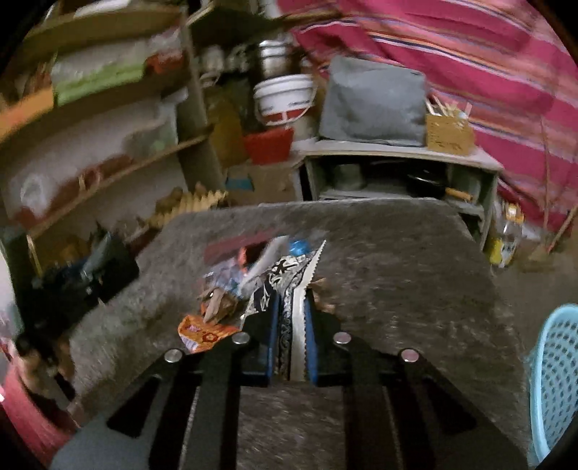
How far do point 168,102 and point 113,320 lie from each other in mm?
900

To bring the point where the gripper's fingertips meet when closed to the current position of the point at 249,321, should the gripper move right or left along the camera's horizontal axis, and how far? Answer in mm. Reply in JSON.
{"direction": "left", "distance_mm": 19}

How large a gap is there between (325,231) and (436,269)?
0.210m

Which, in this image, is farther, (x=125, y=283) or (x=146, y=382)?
(x=125, y=283)

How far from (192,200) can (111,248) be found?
772mm

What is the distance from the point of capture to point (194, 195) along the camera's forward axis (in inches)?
38.21

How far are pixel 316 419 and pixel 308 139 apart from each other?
1062 millimetres

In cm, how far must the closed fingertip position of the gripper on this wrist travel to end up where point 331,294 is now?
16.5

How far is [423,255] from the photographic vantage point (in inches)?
11.71

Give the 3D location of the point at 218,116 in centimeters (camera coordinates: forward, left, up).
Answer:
(87.3, 32.9, 55.5)

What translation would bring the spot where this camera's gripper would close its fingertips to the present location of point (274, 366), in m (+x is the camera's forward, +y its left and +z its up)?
(-0.061, 0.007, -0.009)

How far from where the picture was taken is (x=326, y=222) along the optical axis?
43.4 cm

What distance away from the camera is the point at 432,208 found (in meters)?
0.394

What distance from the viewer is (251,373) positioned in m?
0.062

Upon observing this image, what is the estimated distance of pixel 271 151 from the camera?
2.760ft

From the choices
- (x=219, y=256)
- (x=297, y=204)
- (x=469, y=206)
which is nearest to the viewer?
(x=219, y=256)

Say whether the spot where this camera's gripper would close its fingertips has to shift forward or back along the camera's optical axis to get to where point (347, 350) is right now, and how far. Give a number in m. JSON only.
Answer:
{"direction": "back", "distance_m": 0.060}

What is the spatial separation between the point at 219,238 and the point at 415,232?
15.24 inches

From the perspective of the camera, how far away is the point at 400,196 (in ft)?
2.622

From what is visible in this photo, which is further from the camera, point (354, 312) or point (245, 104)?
point (245, 104)

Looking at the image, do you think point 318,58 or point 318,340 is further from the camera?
point 318,58

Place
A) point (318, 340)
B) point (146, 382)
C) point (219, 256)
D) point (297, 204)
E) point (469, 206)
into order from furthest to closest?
point (469, 206) > point (297, 204) > point (219, 256) > point (318, 340) > point (146, 382)

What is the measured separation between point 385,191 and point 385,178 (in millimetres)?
117

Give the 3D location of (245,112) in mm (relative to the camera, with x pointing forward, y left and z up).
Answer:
(1048, 241, 672)

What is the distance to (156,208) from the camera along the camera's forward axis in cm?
83.1

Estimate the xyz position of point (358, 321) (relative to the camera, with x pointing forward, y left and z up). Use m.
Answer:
(0.237, -0.080, -0.097)

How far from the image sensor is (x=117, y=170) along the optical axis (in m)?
0.539
